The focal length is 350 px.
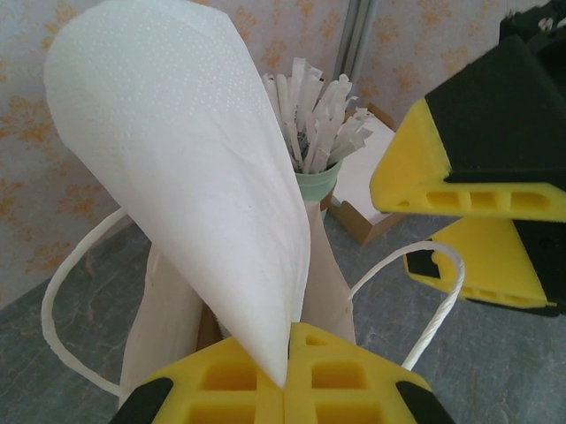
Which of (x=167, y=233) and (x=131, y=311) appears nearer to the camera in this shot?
(x=167, y=233)

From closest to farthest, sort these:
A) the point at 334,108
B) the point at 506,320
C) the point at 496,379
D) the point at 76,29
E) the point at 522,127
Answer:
the point at 76,29 → the point at 522,127 → the point at 334,108 → the point at 496,379 → the point at 506,320

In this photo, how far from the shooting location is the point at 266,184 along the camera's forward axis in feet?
0.296

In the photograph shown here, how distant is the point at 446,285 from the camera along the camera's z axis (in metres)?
0.178

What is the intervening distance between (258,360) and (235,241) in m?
0.025

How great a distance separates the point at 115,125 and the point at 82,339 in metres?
0.461

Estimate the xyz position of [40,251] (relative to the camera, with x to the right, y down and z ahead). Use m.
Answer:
(-0.306, 0.049, 0.442)

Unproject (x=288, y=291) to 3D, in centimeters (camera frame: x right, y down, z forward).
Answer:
(0.2, 1.9, 8.4)

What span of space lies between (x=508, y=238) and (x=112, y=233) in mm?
506

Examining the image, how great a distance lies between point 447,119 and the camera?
111 mm

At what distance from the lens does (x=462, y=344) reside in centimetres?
46.4

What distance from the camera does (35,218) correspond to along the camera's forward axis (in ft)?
1.346

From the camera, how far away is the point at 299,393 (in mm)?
60

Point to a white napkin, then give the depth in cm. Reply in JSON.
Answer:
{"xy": [195, 176], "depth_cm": 7.3}

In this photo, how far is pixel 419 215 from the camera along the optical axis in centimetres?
58.7

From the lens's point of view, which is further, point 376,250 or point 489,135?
point 376,250

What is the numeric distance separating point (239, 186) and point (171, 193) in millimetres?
16

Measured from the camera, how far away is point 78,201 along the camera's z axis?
0.442 metres
